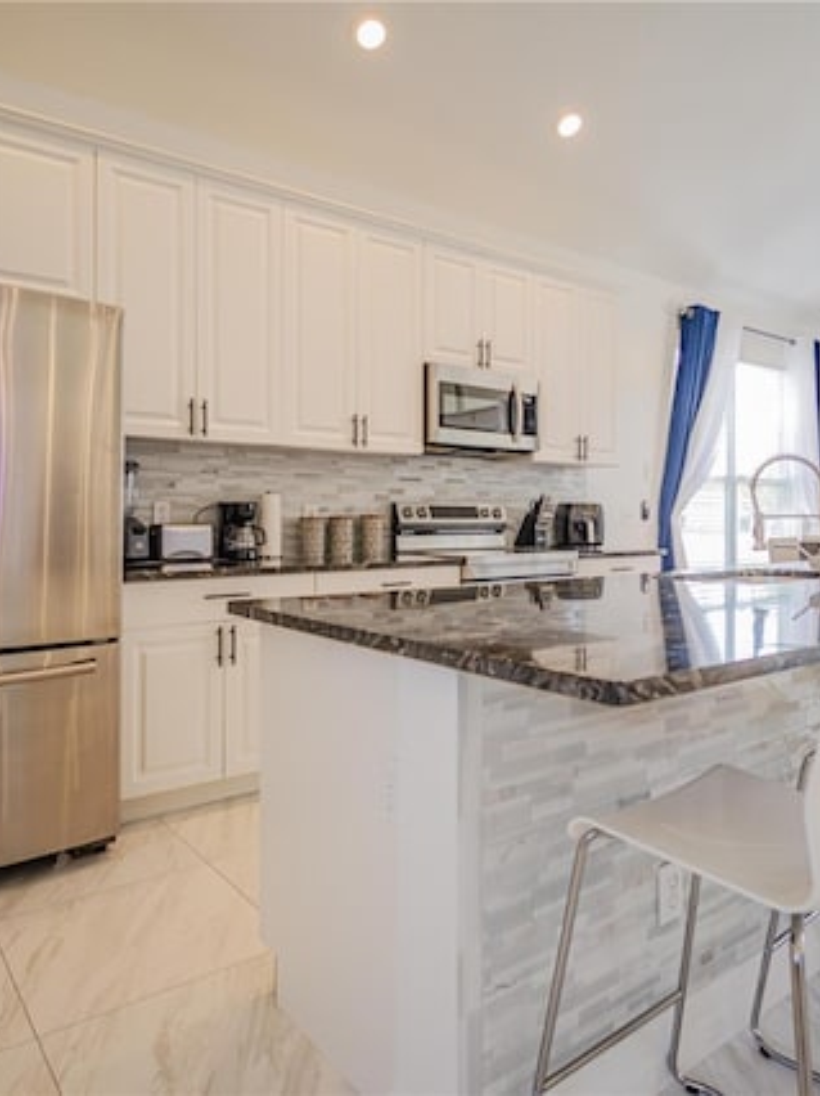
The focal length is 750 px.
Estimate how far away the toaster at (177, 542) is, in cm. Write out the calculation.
Edge pixels: (149, 542), (214, 542)
Physical span: about 26.3 cm
Apparent span = 214 - 149 = 65 px
Distance from the camera = focal length * physical span / apparent span = 750 * 26.3 / 65 = 303.5 cm
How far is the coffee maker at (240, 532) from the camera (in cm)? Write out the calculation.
Edge pixels: (241, 501), (241, 563)
Physical span: about 27.6 cm
Apparent span = 563 - 501 = 62 px
Distance from the camera = focal length * physical span / apparent span = 750 * 27.6 / 62 = 333.9 cm
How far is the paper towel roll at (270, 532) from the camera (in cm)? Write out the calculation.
Edge pixels: (270, 492), (272, 564)
Physical span: about 32.2 cm
Apparent span = sqrt((272 - 270)^2 + (564 - 492)^2) = 72 px
Distance from the camera = focal length * physical span / apparent span = 750 * 32.2 / 72 = 335.4 cm
